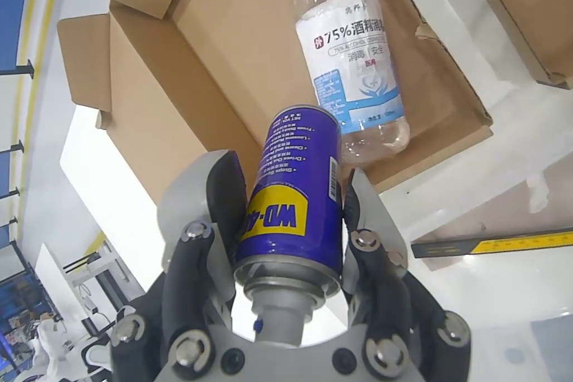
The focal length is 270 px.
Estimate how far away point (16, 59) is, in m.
2.317
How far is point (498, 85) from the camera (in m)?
0.196
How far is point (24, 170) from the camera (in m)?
3.566
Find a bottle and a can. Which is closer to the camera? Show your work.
Bottle: pixel (347, 34), depth ≈ 17.8 cm
Can: pixel (300, 133), depth ≈ 13.5 cm
Compare the depths: 13.5 < 17.8
Closer to the camera: can
